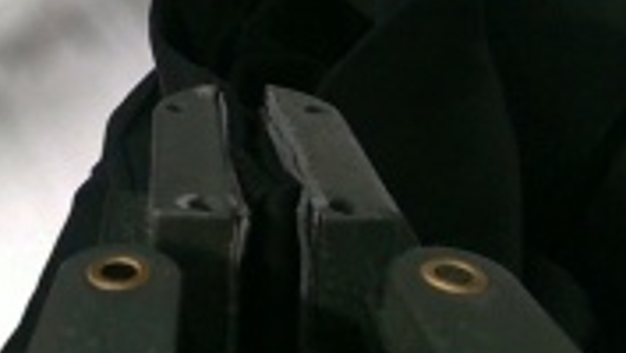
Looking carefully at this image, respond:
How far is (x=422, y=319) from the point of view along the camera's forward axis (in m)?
0.07

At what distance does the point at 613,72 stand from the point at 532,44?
0.02m

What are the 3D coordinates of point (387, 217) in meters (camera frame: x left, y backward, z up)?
(-0.007, -0.079, -0.004)

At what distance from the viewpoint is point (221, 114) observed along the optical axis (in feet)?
0.34

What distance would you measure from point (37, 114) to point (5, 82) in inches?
1.35

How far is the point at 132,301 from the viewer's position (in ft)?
0.21

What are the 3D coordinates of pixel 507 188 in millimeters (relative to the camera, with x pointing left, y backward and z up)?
(-40, -175, -2)

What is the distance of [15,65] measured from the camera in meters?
0.31

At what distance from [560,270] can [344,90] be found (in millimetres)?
58

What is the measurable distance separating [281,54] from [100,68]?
0.339 ft

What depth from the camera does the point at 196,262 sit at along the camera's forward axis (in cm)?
7.7

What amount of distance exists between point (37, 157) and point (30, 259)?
0.04m

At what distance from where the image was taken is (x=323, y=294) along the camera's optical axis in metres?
0.08

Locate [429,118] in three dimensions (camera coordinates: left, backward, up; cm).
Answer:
(-2.4, -17.4, 1.3)

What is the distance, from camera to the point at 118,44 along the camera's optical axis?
289mm

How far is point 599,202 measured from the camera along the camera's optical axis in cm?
18.2

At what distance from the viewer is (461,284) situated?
7.4 centimetres
